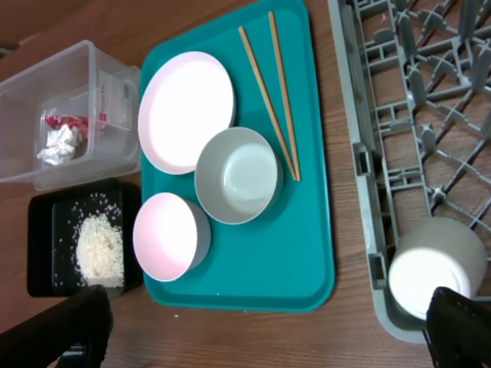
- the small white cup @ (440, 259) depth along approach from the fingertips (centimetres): 12.1
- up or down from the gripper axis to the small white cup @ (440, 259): down
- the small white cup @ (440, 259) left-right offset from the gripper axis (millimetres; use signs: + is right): 122
